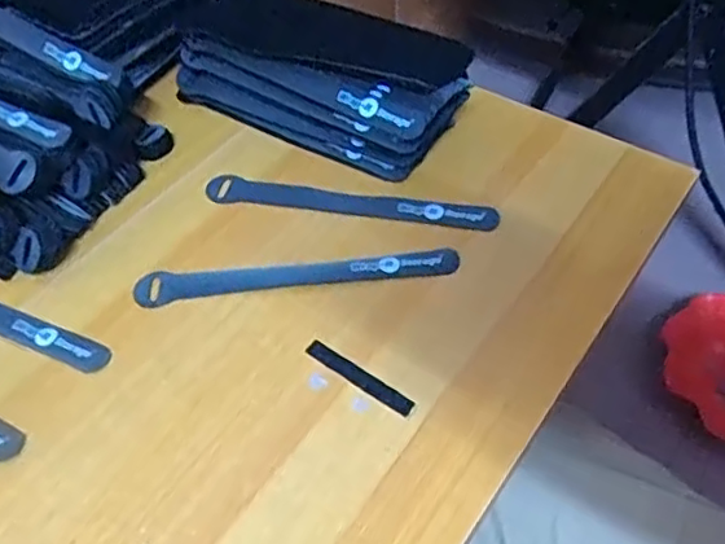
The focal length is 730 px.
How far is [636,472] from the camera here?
1.379 ft

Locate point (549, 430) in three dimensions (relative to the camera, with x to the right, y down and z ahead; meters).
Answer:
(0.111, 0.094, 0.429)

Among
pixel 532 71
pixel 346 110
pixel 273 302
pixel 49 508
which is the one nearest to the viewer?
pixel 49 508

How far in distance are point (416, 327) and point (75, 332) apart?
0.667 ft

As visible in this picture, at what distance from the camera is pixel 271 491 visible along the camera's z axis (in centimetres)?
36.9

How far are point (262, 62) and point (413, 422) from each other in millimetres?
277

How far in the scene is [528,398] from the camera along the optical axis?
39.2 centimetres

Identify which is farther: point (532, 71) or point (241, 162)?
point (532, 71)

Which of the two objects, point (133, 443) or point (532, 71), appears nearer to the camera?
point (133, 443)

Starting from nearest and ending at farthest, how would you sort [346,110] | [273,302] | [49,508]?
[49,508]
[273,302]
[346,110]

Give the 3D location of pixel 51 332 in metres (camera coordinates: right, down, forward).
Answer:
(-0.185, 0.036, 0.437)

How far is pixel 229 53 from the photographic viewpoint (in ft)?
1.72

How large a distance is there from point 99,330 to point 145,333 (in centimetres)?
2.8

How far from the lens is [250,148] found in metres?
0.54

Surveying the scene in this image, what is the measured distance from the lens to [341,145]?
0.51 metres

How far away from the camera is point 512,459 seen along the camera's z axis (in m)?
0.37

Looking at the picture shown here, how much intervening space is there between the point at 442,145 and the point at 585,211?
118 millimetres

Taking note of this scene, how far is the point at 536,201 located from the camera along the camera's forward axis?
49.0 cm

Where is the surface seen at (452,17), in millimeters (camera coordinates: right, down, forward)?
(181, -512, 1460)

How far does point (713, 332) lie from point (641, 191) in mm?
575

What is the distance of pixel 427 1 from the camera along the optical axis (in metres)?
1.44

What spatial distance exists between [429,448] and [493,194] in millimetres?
200
